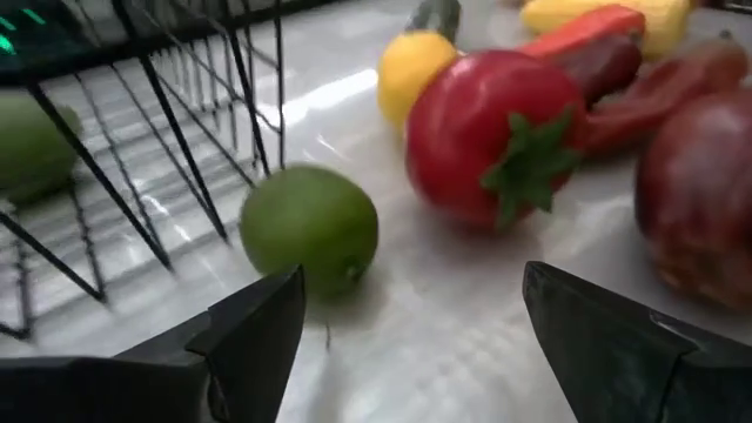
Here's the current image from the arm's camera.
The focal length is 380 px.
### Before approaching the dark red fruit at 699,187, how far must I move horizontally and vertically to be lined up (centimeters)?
Right by 8.7 cm; up by 2.4 cm.

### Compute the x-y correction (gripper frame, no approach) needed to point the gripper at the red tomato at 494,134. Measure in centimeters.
Right by 2.9 cm; up by 3.7 cm.

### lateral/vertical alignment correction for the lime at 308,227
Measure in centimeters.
Left by 3.3 cm; up by 1.0 cm.

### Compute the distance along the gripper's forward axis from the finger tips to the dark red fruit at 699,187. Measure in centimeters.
1.5 cm.

